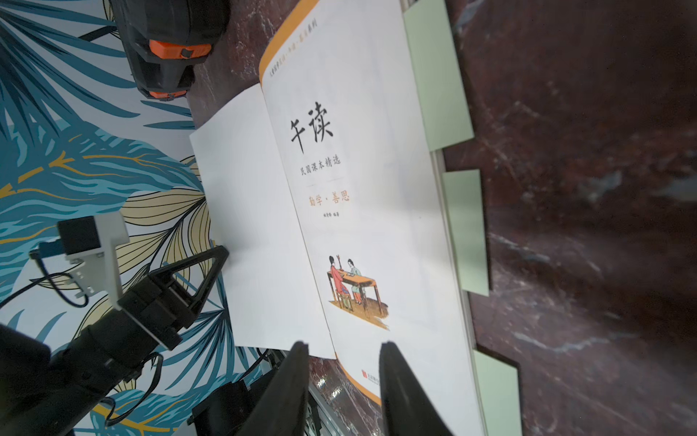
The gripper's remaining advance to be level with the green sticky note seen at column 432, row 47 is 2.0 in.
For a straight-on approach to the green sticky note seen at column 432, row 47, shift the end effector 1.3 in to the right and 3.9 in up.
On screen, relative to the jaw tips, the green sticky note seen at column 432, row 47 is higher.
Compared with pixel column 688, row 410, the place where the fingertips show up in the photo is higher.
